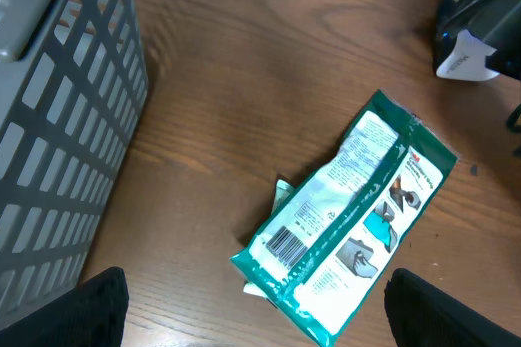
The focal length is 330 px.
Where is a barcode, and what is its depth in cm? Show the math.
Pixel: (286, 246)
Edges: (273, 236), (299, 259)
Span in pixels = sqrt((299 - 273)^2 + (259 - 236)^2) = 35 px
Real span ≈ 3.7 cm
Distance from the camera = focal length * real span / span in pixels = 330 * 3.7 / 35 = 34.9 cm
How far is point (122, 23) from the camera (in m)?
0.23
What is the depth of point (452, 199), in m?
0.42
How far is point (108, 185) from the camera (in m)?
0.32
